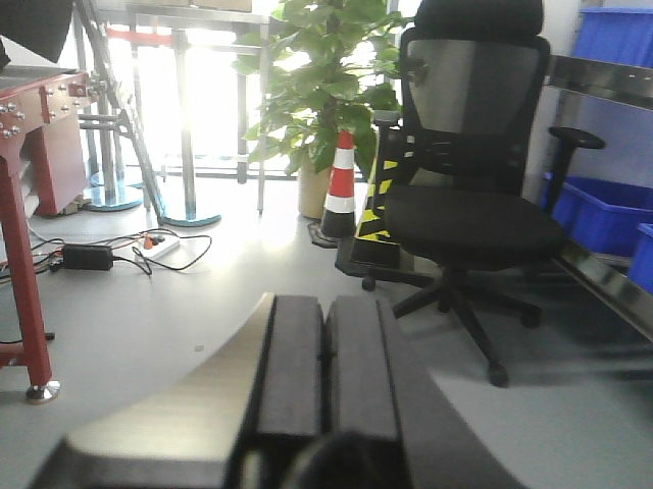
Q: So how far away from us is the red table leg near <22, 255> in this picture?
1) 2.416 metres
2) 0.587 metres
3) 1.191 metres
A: 3) 1.191 metres
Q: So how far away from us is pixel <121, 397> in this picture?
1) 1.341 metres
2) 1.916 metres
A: 1) 1.341 metres
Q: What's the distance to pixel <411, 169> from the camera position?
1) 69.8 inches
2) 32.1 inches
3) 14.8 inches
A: 1) 69.8 inches
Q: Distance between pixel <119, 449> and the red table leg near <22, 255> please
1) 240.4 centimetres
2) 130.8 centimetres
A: 2) 130.8 centimetres
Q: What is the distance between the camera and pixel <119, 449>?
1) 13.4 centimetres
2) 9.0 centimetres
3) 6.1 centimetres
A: 3) 6.1 centimetres
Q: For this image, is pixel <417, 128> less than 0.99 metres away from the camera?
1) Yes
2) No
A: 2) No
